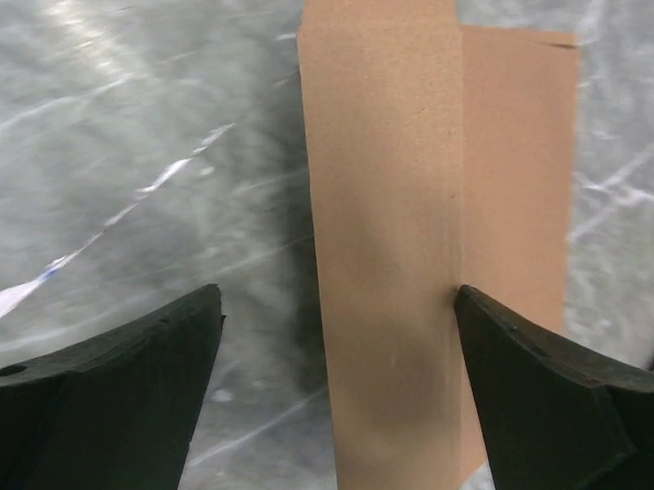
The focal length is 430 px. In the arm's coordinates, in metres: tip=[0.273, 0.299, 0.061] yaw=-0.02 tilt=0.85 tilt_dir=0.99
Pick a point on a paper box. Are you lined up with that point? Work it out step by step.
Paper box: pixel (441, 121)
Where the gripper would land, going straight down: (337, 296)
Offset right in the picture ≈ 0.027 m
Offset up in the picture ≈ 0.059 m
Picture right, in the arm's axes = (cos(yaw), sin(yaw)) = (cos(-0.02), sin(-0.02)) = (1.000, -0.020)
Picture up, in the arm's axes = (-sin(yaw), cos(yaw)) = (0.020, 1.000)
Move = offset right × picture right + offset up × picture up = 0.027 × (1.000, -0.020) + 0.059 × (0.020, 1.000) = (0.028, 0.058) m
Target = tip + move = (0.273, 0.299) + (0.028, 0.058) = (0.301, 0.357) m
Distance to move = √(0.028² + 0.058²) = 0.064 m
Lined up (within 0.02 m)? 0.064 ≥ 0.02, so no
